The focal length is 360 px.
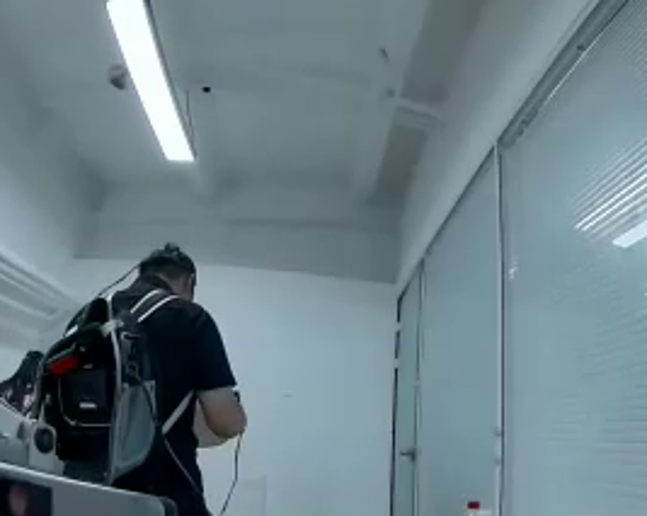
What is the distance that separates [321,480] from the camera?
8.794ft

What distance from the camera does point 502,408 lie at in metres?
1.005

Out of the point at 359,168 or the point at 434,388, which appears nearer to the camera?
the point at 434,388

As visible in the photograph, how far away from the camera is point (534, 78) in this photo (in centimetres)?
116.5

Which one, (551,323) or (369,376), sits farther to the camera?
(369,376)

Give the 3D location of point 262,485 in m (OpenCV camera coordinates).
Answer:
(-0.445, 1.320, 1.986)

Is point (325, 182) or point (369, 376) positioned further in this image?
point (325, 182)

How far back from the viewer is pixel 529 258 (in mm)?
1056

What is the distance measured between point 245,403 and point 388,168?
2417 mm

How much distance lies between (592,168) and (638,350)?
1.682ft

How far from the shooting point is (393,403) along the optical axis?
2.927 metres

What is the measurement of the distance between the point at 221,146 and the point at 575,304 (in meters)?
3.294

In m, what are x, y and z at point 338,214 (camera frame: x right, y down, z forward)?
(0.135, -0.423, 3.742)

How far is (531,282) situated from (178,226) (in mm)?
3361

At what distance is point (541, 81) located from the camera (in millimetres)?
1140

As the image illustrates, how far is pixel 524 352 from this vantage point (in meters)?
0.963

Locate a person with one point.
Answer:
[187, 350]

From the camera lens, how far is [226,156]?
3.603 meters
